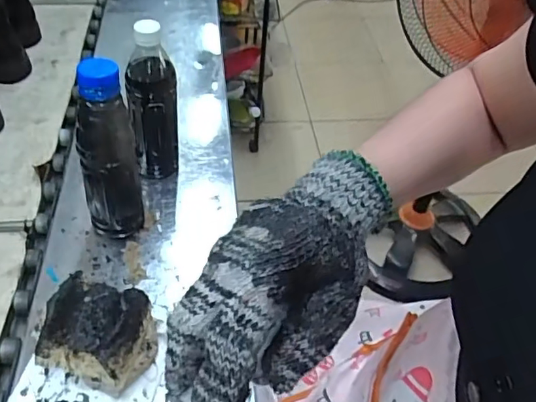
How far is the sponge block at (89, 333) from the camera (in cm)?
48.3
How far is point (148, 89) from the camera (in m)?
0.612
